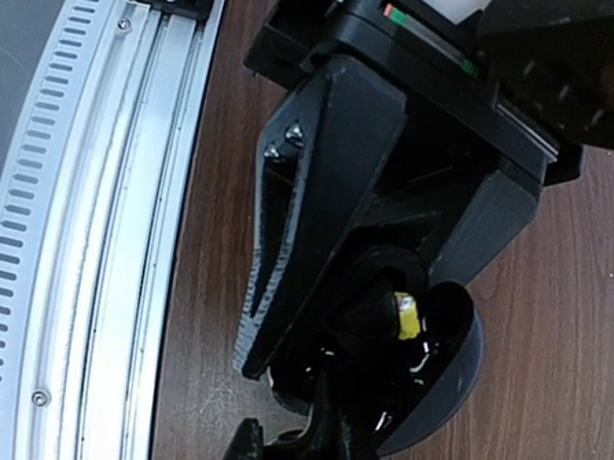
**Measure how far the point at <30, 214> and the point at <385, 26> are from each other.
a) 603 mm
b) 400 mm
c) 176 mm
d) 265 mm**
d

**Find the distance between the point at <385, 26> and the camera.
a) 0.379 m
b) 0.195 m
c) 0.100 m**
c

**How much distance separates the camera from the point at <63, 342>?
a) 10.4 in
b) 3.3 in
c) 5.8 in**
a

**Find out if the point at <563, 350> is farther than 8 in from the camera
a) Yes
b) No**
a

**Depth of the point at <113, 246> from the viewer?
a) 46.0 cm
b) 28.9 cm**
b

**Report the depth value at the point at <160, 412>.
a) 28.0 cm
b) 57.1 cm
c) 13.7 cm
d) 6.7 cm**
a

